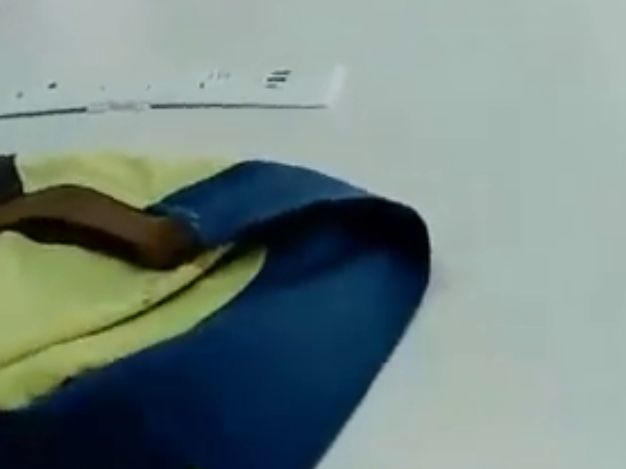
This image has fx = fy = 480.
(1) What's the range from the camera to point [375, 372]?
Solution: 14.8cm
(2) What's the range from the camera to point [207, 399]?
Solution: 12.7cm
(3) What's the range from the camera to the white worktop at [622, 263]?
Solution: 17.3cm
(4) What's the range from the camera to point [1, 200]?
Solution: 21.0cm
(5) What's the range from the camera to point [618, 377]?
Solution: 13.8cm
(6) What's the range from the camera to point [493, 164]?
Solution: 22.4cm
